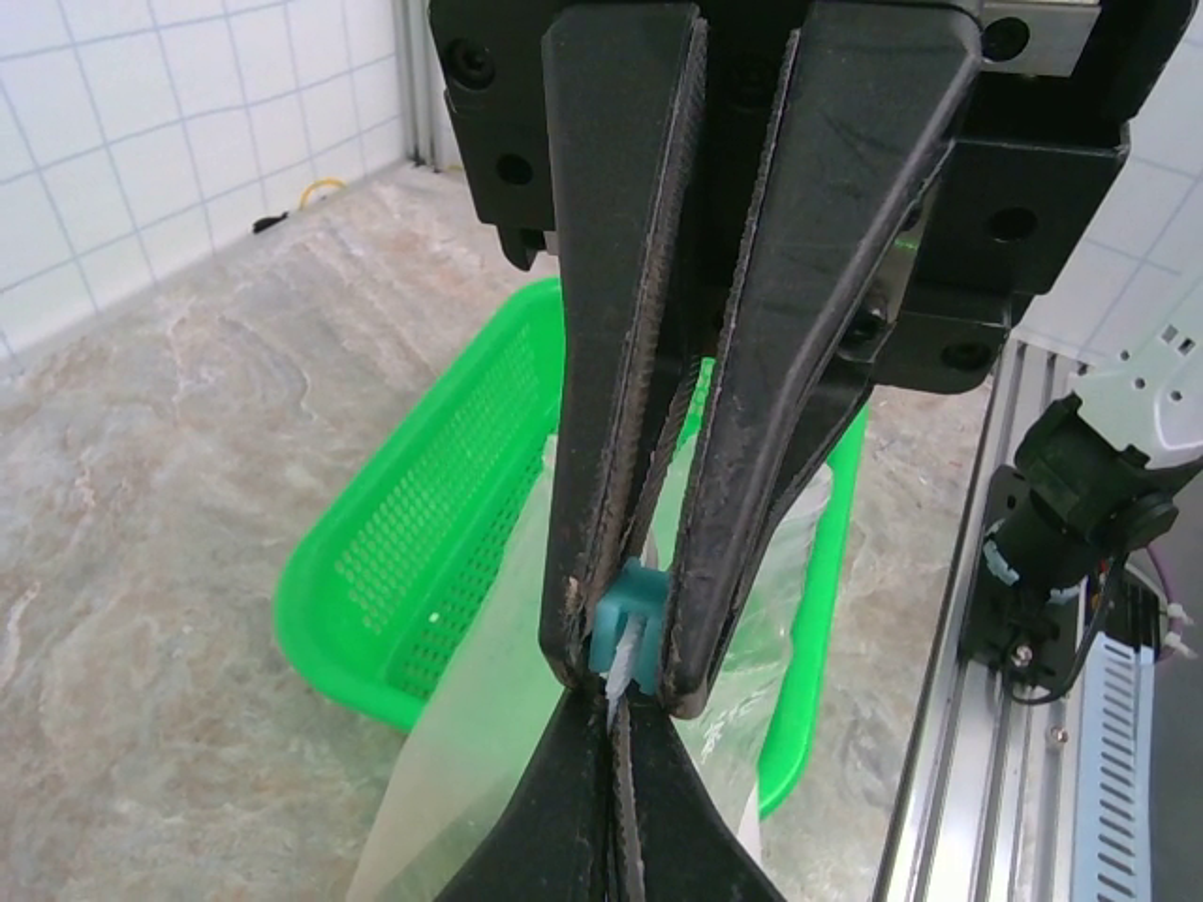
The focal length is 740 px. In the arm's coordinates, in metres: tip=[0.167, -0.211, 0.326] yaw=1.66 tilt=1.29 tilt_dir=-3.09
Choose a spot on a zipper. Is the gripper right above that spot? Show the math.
Zipper: pixel (630, 607)
Going straight down, the gripper lands at: (609, 708)
Error right in the image ≈ 0.000 m
Error up in the image ≈ 0.002 m
Image right, in the arm's axes = (cos(yaw), sin(yaw)) = (cos(1.66), sin(1.66)) = (-0.089, 0.996)
Image up, in the arm's axes = (-sin(yaw), cos(yaw)) = (-0.996, -0.089)
Move = error right * image right + error up * image up = 0.000 * (-0.089, 0.996) + 0.002 * (-0.996, -0.089) = (-0.002, 0.000) m
New position = tip + move = (0.167, -0.211) + (-0.002, 0.000) = (0.165, -0.211) m
Distance to move = sqrt((-0.002)^2 + 0.000^2) = 0.002 m
Lined up (within 0.02 m)? 0.002 < 0.02, so yes
